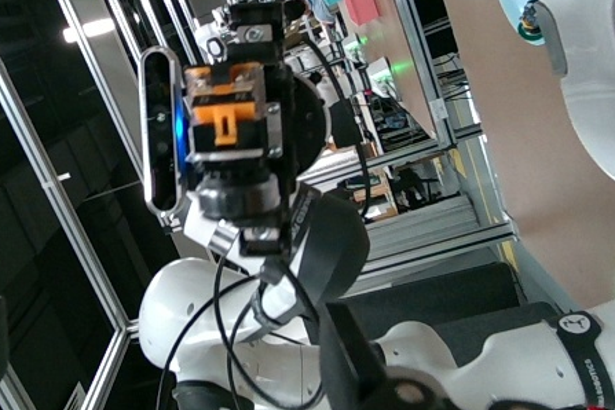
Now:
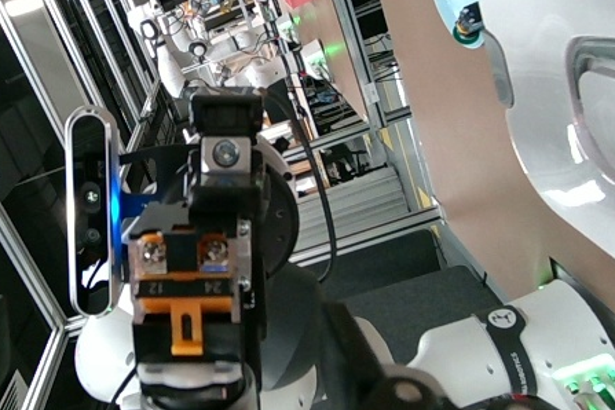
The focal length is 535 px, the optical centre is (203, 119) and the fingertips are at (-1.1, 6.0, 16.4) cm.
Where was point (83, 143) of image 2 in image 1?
[152, 75]
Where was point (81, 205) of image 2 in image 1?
[153, 124]
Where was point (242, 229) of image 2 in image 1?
[273, 109]
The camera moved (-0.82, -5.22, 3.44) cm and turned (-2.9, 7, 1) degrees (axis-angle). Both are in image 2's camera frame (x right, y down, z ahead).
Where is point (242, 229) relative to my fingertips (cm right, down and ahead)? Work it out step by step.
In image 1: (273, 109)
Lens distortion: small
Without the rotation = (273, 109) rotated by (2.9, -7, -1) degrees = (207, 81)
Parallax in y = 81 - 229 = -148 px
Pixels from centre = 81 - 119 = -38 px
Depth = (focal length * move down - pixels from centre * move ahead) / parallax = (535 * (-5.22) - (-38) * 3.44) / (-148) = (-2792.7 - (-130.72)) / (-148) = -2661.98 / (-148) = 18.0 cm
Right of the camera = (x - centre x) * depth / focal length = (242 - 203) * 18.0 / 535 = 1.3 cm
Down from the camera = (y - centre y) * depth / focal length = (229 - 119) * 18.0 / 535 = 3.7 cm
From the fingertips = (right, down, depth) - fingertips = (1.3, 3.7, 18.0) - (-1.1, 6.0, 16.4) = (2.4, -2.3, 1.6) cm
Between the fingers? no
